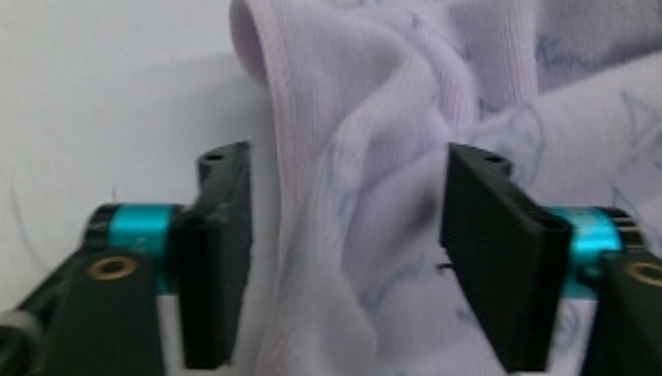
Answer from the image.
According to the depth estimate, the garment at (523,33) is 6.7 in from the camera.
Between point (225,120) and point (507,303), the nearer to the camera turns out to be point (507,303).
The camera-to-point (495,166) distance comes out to 3.7 in.
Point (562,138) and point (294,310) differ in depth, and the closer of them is point (294,310).
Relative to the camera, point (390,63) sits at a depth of 5.3 in.
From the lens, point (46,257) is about 4.4 in away.
